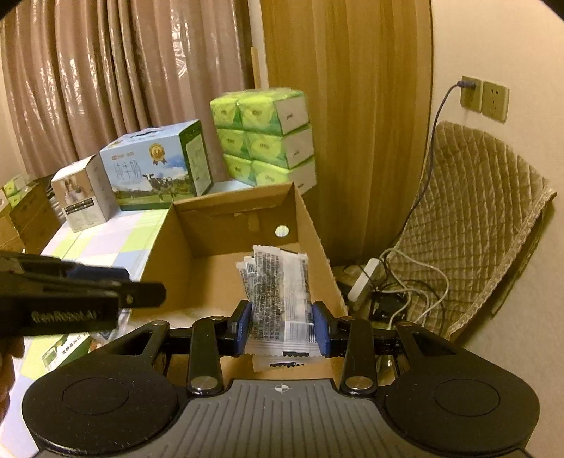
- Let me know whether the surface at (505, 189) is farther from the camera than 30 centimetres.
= yep
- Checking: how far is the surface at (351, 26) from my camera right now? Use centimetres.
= 49.5
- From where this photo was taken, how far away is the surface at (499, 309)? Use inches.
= 19.4
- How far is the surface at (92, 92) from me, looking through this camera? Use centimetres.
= 107.1
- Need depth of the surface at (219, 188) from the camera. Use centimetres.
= 71.6
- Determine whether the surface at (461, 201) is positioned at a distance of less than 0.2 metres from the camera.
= nope
